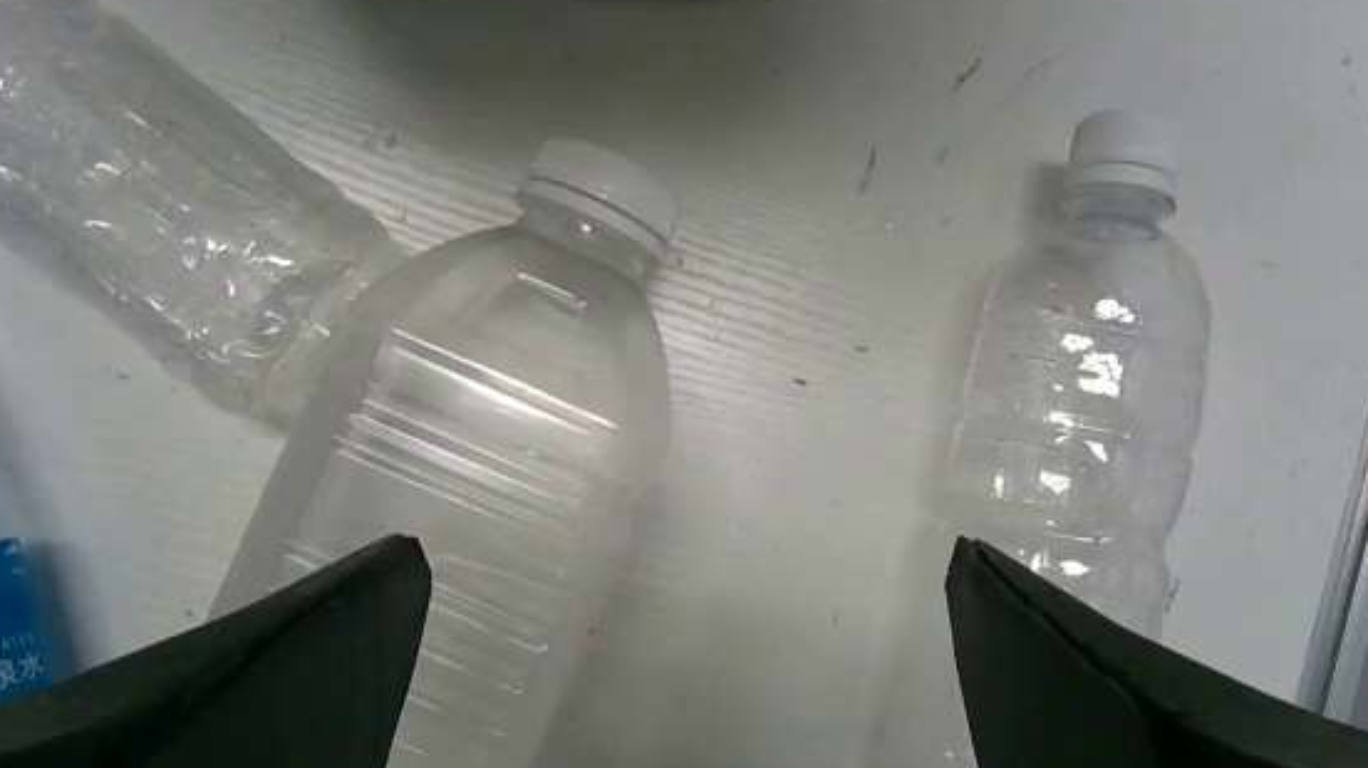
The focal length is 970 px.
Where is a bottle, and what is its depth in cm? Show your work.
Pixel: (85, 152)
Edge pixels: (27, 253), (178, 65)
Apparent size = sqrt((178 - 27)^2 + (253 - 65)^2) = 241 px
Real size ≈ 6.8 cm
Distance from the camera = focal length * real size / apparent size = 970 * 6.8 / 241 = 27.4 cm
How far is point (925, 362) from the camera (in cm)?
30.4
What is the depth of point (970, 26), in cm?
30.2
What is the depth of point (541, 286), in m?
0.223
